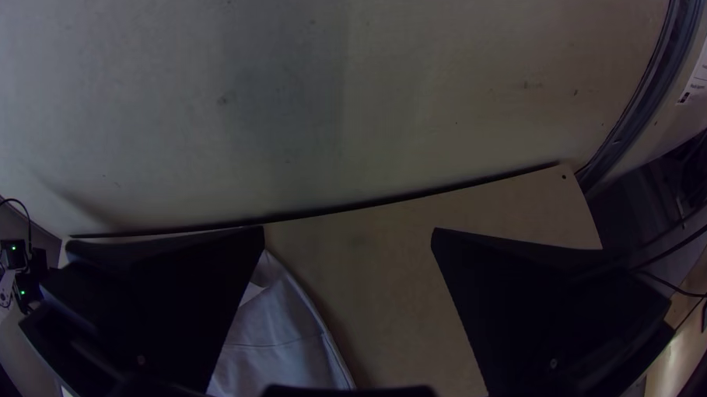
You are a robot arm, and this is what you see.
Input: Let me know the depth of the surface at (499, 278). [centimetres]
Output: 6.5 centimeters
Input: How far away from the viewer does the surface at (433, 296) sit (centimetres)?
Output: 26.3 centimeters
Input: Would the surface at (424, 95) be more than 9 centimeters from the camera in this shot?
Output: yep
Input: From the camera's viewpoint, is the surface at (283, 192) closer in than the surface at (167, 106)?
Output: nope
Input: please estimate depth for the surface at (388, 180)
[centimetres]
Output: 30.4 centimeters
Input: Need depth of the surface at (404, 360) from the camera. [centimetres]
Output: 23.8 centimeters
